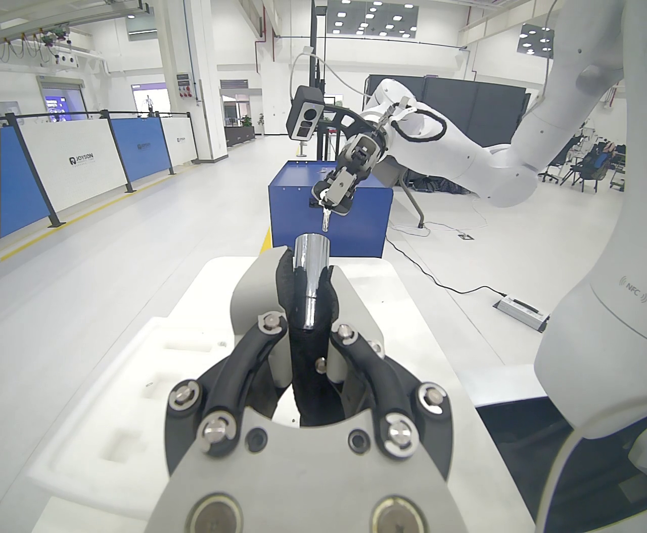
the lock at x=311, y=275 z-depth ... 0.4 feet.
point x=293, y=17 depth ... 18.4 feet.
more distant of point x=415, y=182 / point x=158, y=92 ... Point x=158, y=92.
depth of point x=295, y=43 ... 19.3 feet.
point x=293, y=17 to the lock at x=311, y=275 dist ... 27.5 feet.
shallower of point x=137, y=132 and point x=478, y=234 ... Point x=478, y=234.
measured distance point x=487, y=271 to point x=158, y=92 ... 23.1 feet.
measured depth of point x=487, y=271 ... 6.3 feet.
